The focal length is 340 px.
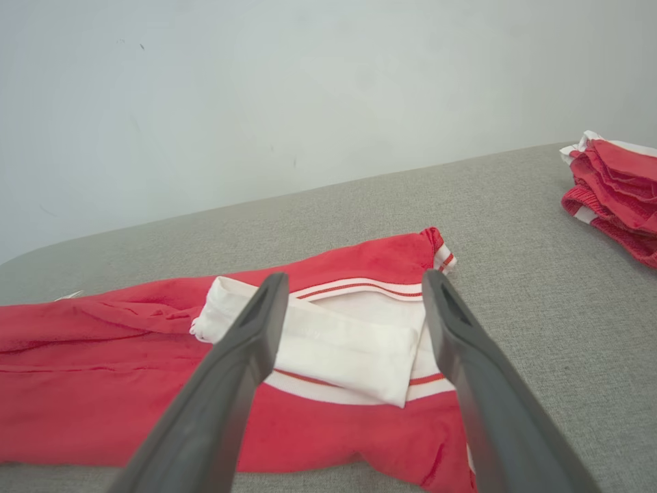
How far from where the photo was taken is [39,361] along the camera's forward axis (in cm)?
29.4

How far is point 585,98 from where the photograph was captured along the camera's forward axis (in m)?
0.55

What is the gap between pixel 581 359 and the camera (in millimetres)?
177

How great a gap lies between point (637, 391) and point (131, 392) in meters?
0.31

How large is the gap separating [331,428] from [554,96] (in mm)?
645

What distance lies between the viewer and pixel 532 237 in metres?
0.27

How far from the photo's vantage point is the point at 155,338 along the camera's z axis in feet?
0.91

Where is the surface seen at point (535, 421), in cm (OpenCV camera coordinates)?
(4.0, 3.4, 5.8)

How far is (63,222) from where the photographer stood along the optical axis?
80.1 cm

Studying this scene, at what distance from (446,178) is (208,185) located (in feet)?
1.61

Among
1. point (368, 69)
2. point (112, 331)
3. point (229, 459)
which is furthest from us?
point (368, 69)

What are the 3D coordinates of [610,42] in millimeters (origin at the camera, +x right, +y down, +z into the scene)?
(448, -329, 500)

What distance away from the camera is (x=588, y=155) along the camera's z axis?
0.27 meters

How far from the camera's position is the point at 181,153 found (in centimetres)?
68.8

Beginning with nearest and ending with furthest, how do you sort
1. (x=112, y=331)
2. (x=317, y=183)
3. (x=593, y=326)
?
(x=593, y=326)
(x=112, y=331)
(x=317, y=183)

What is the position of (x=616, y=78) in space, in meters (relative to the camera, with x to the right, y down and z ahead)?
(0.482, -0.285, 0.523)

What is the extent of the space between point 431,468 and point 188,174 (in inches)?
27.22

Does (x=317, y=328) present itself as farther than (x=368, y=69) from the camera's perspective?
No

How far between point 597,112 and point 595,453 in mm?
631

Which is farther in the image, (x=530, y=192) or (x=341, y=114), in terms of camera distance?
(x=341, y=114)

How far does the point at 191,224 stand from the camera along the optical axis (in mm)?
490

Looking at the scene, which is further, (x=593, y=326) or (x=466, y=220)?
(x=466, y=220)

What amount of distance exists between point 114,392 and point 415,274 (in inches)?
8.86
